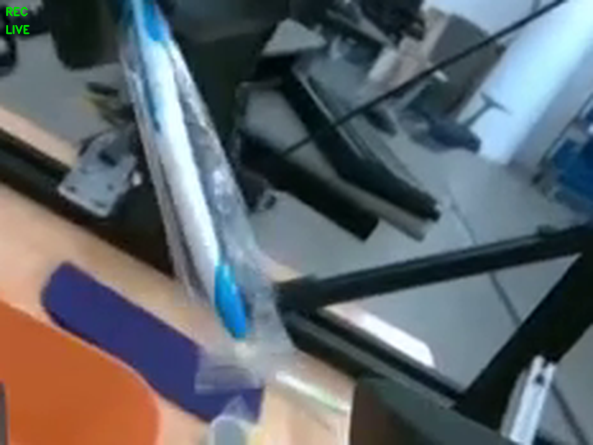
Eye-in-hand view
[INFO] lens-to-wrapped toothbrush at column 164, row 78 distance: 19.5 centimeters.
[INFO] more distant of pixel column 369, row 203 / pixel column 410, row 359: Pixel column 369, row 203.
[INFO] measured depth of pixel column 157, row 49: 19.5 centimeters.
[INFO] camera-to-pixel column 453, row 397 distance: 86.8 centimeters.
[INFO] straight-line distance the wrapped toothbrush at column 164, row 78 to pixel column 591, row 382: 435.5 centimeters.
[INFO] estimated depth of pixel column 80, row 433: 44.3 centimeters.
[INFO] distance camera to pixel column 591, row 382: 425.2 centimeters.
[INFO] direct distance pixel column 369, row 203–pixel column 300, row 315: 38.5 centimeters.
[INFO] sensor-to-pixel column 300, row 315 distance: 80.4 centimeters.
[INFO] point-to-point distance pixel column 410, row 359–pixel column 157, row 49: 72.4 centimeters.
